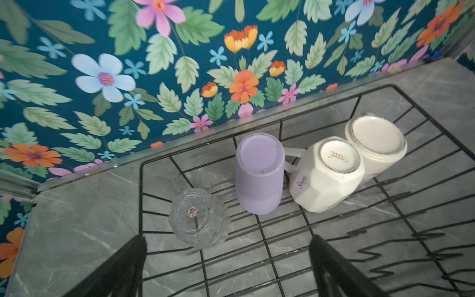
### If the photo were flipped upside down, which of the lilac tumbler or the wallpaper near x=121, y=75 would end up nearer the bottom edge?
the wallpaper

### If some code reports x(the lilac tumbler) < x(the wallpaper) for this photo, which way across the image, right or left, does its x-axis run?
left

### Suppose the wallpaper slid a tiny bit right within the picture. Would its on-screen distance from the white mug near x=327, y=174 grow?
no

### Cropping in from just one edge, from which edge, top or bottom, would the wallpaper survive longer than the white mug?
bottom

